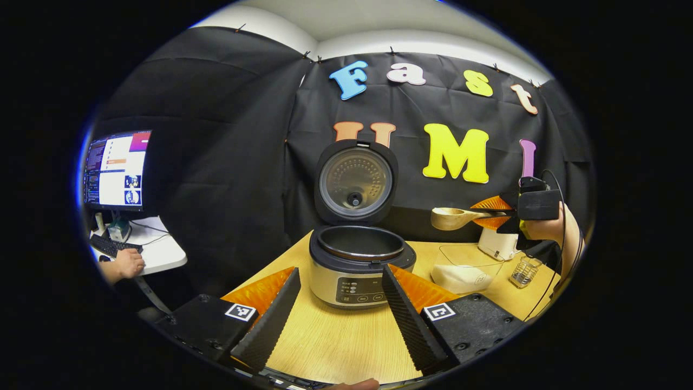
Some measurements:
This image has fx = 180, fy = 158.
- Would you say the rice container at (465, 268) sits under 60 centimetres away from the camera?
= Yes
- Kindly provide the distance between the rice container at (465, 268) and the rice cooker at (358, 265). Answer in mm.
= 288
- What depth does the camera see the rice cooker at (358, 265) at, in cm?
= 24.4
